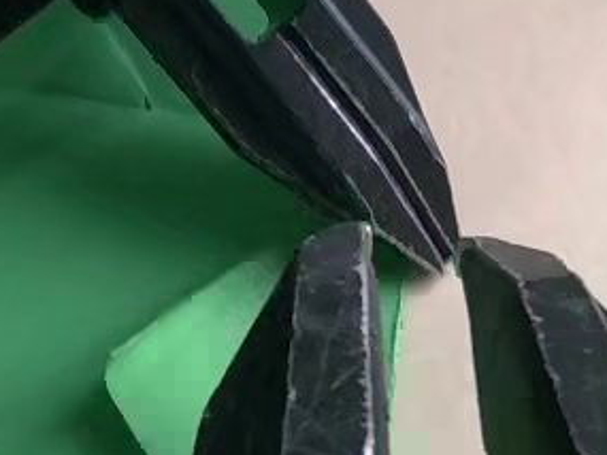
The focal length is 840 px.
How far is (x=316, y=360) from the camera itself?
0.071 metres

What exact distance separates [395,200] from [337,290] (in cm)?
6.2

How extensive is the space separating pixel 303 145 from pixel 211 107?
0.65 inches

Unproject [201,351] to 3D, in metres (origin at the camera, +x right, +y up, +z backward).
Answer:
(-0.017, -0.020, -0.143)

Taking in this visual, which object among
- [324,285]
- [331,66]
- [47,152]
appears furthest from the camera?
[47,152]

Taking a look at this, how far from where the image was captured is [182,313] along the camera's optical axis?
0.147 m

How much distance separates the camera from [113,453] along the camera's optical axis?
0.445 feet

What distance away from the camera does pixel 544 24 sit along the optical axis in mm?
176

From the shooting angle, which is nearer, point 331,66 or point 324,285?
point 324,285

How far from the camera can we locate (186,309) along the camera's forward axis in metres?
0.147

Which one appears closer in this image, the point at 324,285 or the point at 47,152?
the point at 324,285

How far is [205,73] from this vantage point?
0.447 feet

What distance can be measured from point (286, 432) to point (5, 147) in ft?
0.382

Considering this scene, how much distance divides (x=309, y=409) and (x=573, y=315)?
1.04 inches

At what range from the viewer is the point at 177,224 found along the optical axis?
0.157 m

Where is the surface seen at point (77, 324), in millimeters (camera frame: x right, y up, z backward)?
(-38, -16, -146)

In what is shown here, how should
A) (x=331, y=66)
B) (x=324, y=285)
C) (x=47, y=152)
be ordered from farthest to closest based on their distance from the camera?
(x=47, y=152), (x=331, y=66), (x=324, y=285)

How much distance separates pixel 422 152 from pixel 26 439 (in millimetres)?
79

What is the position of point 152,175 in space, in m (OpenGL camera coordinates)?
(-0.029, 0.010, -0.161)

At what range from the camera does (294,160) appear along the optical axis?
13.9 cm

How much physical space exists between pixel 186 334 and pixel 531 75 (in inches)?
3.41

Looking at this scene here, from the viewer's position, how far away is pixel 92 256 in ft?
0.502
